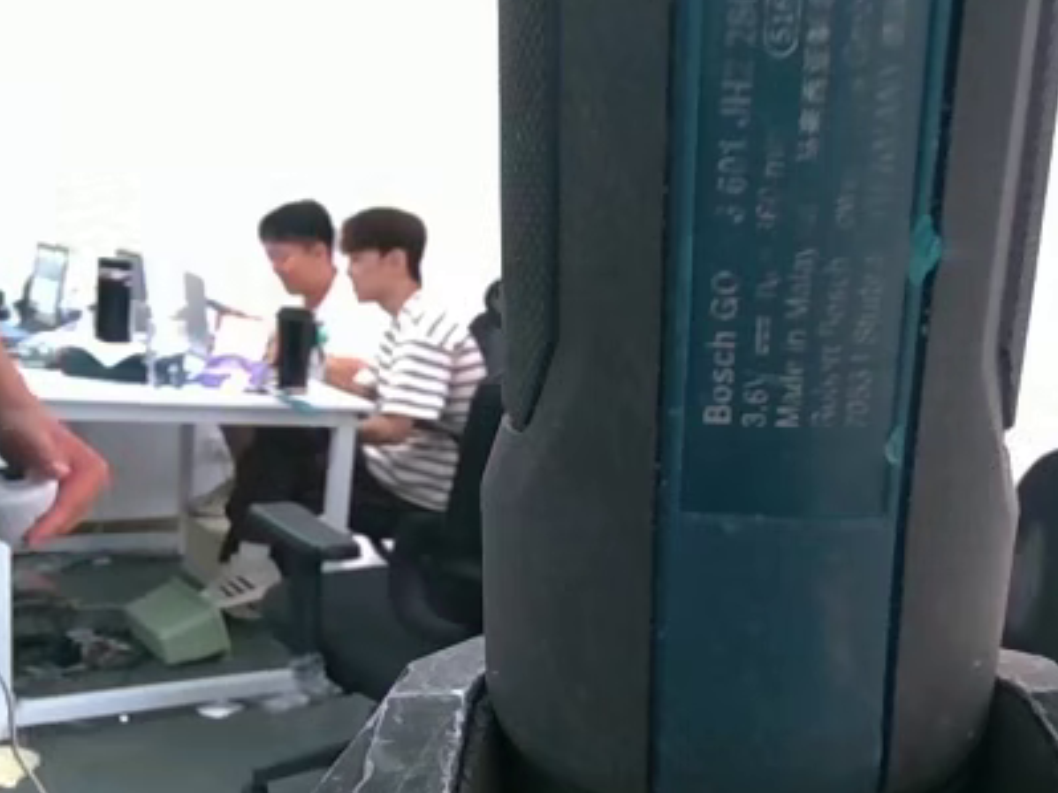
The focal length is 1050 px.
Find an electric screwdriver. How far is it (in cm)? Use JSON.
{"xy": [775, 149], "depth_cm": 5.8}
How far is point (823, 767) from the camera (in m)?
0.068
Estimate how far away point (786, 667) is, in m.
0.066
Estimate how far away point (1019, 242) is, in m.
0.063
